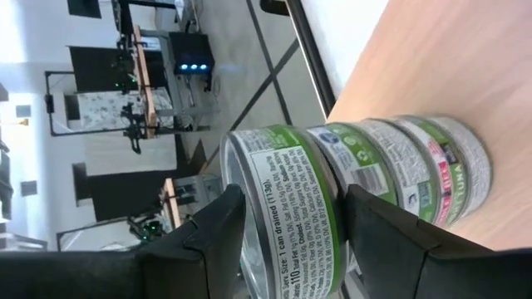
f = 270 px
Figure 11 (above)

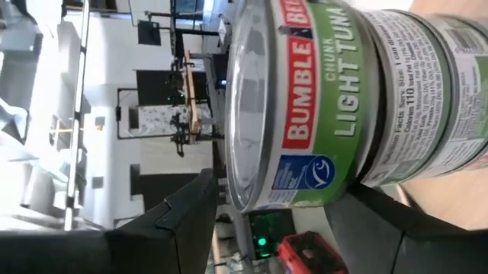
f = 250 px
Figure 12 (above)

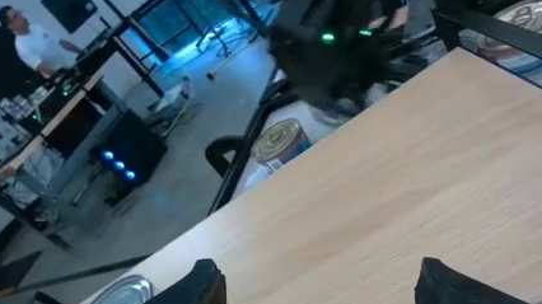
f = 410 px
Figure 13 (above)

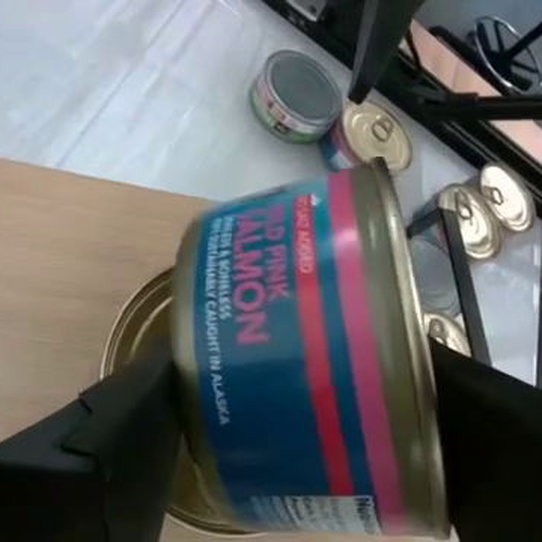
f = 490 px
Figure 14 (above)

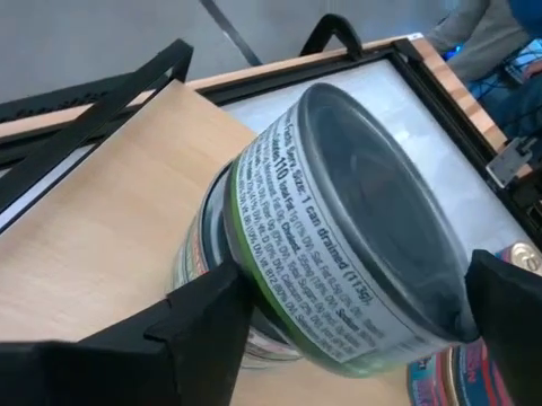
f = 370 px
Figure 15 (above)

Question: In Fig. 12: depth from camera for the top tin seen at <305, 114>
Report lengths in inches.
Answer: Looks like 3.0 in.

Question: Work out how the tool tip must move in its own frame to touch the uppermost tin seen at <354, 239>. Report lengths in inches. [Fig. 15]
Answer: Estimate: 0.2 in to the left, 0.8 in up and 0.8 in back.

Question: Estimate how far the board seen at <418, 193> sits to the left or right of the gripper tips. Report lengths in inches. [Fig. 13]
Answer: My estimate is 2.4 in to the right.

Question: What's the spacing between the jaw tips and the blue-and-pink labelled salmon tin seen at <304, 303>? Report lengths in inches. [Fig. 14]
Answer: It's 1.2 in.

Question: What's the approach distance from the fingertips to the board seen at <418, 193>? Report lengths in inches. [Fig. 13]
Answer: 4.4 in ahead.

